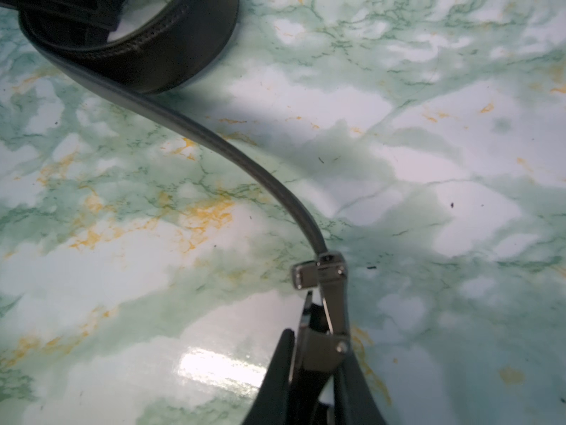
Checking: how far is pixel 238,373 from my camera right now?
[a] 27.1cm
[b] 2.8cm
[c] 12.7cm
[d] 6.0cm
[c] 12.7cm

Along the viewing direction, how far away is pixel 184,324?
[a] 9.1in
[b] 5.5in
[b] 5.5in

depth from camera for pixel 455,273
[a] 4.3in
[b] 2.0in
[a] 4.3in

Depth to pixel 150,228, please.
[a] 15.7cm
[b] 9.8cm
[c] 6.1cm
[a] 15.7cm

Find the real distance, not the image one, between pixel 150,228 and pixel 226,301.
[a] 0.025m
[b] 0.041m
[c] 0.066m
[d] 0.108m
[c] 0.066m

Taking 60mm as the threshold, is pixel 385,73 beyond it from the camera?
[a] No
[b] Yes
[b] Yes

